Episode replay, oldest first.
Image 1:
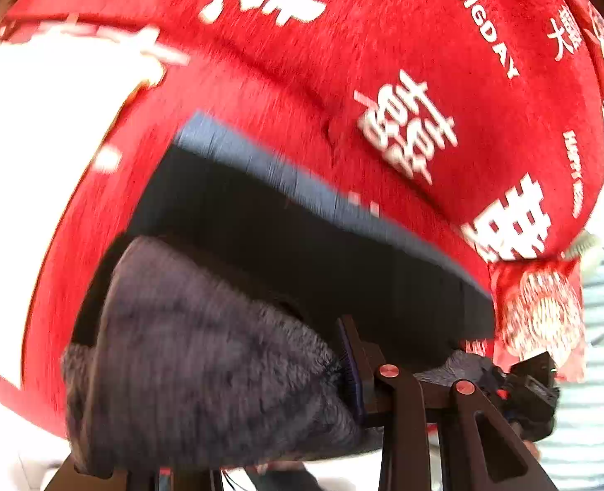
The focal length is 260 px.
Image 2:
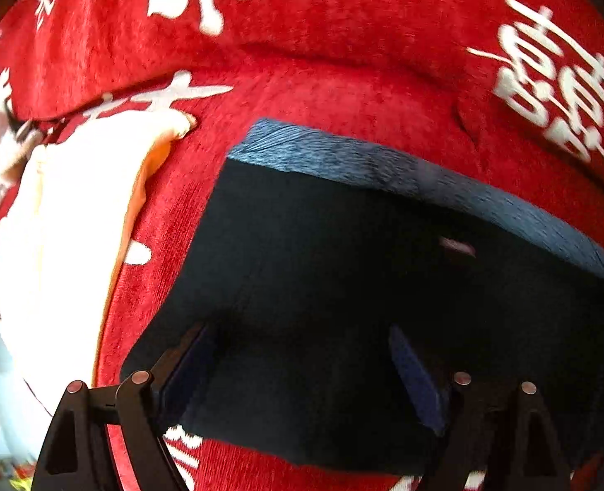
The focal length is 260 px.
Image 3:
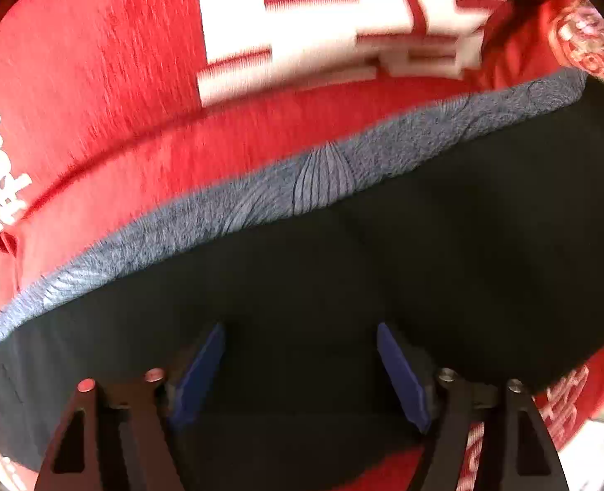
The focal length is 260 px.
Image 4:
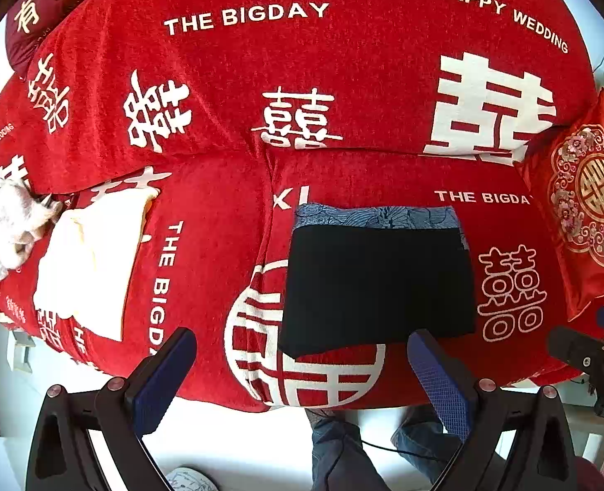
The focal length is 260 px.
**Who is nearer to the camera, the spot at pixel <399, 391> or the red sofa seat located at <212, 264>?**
spot at pixel <399, 391>

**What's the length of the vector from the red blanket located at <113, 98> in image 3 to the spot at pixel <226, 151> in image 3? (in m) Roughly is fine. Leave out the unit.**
0.10

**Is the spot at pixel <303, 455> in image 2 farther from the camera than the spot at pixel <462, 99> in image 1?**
no

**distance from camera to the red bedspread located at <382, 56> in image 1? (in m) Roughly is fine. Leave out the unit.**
0.25

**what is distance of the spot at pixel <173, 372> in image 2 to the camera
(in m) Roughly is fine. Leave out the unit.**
0.07

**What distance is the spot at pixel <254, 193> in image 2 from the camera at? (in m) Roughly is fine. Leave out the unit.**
0.16

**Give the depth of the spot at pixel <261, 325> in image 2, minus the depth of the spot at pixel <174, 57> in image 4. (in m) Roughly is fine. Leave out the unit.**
-0.24

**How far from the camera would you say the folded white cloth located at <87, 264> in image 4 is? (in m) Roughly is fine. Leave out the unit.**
0.48

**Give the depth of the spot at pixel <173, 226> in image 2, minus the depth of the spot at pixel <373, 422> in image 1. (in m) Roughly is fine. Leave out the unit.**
0.11

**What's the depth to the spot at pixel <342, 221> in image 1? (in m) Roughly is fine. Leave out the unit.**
0.33

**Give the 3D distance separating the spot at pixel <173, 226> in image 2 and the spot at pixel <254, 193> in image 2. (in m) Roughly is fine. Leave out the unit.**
0.07

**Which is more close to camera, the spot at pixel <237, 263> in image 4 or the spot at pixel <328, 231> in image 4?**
spot at pixel <328, 231> in image 4

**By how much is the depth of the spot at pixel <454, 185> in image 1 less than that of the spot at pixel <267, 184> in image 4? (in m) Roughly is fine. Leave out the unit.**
0.13

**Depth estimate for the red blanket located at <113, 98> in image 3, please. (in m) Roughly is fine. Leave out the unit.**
0.12

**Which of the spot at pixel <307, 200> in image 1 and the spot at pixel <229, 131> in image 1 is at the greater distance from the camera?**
spot at pixel <307, 200> in image 1

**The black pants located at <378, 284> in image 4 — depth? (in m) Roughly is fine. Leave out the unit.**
0.33

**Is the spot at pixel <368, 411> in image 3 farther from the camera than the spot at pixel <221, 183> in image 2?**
no

